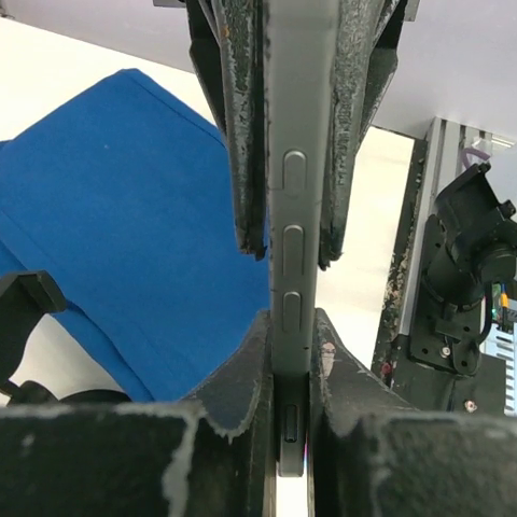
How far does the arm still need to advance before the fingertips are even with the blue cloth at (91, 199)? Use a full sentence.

The along-axis distance from the fingertips to the blue cloth at (91, 199) works out to 10.5 inches.

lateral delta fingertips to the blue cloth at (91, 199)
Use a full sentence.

Measured sideways from the fingers, the position of the blue cloth at (91, 199) is 8.2 inches left.

